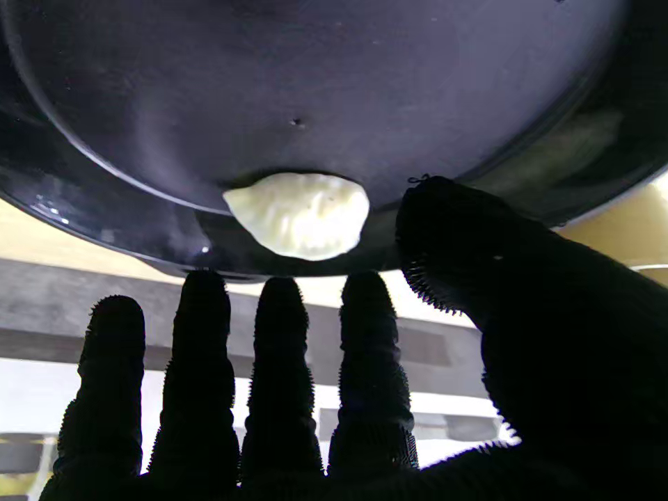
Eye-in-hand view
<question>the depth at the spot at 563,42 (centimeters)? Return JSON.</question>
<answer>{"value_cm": 12.0}</answer>
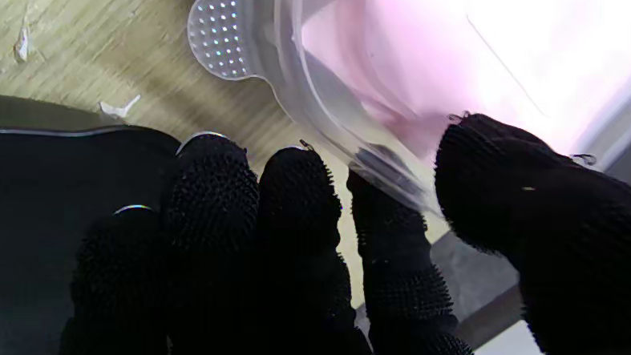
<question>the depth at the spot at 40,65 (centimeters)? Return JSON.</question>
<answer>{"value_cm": 12.6}</answer>
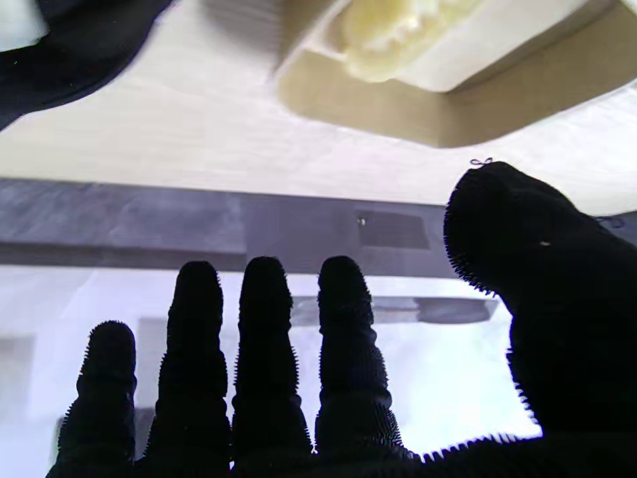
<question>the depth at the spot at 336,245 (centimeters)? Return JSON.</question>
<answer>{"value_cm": 46.7}</answer>
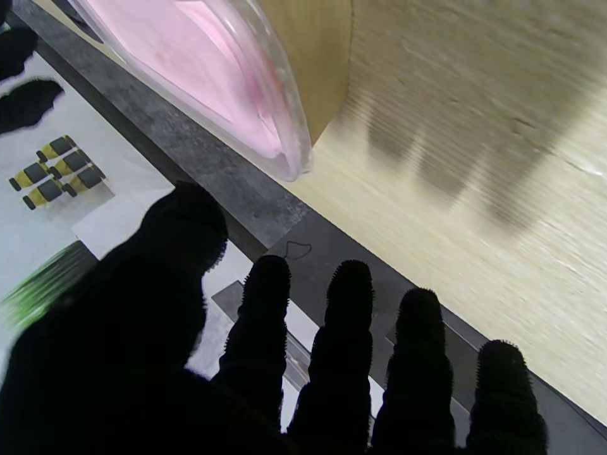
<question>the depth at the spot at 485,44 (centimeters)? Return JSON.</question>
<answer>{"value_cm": 11.6}</answer>
